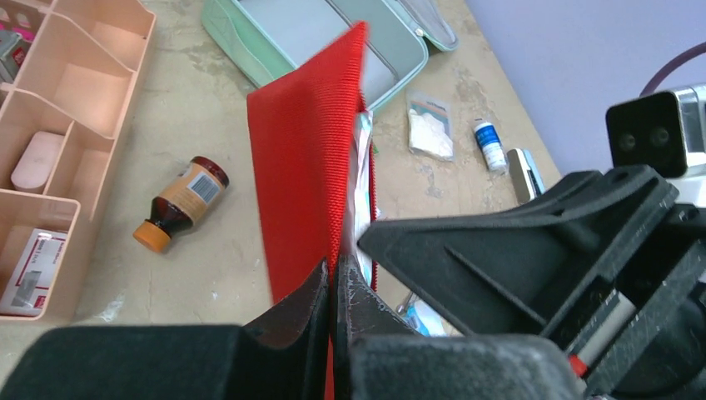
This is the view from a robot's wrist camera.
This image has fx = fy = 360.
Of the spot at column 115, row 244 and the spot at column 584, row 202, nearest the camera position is the spot at column 584, row 202.
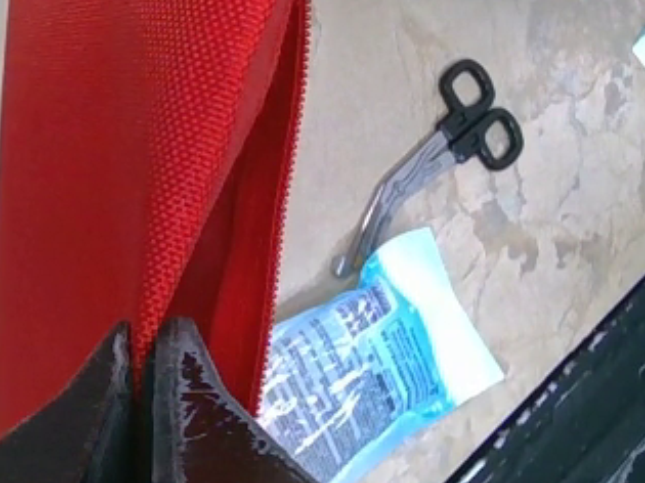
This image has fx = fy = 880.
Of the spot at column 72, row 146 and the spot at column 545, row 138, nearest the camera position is the spot at column 72, row 146.
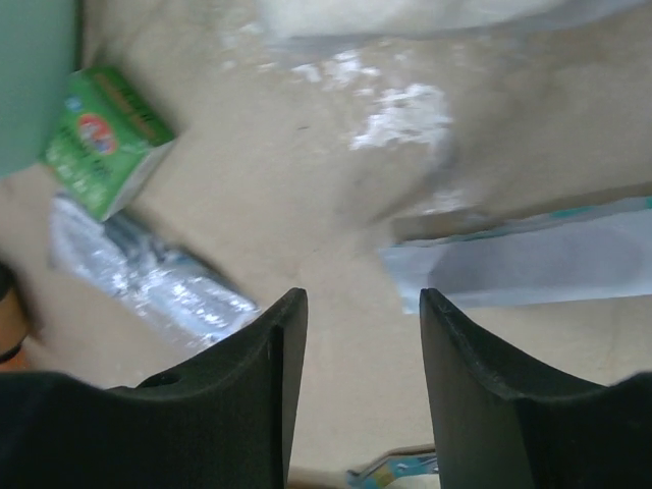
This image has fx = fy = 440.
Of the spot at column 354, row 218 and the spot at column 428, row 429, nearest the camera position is the spot at column 354, row 218.
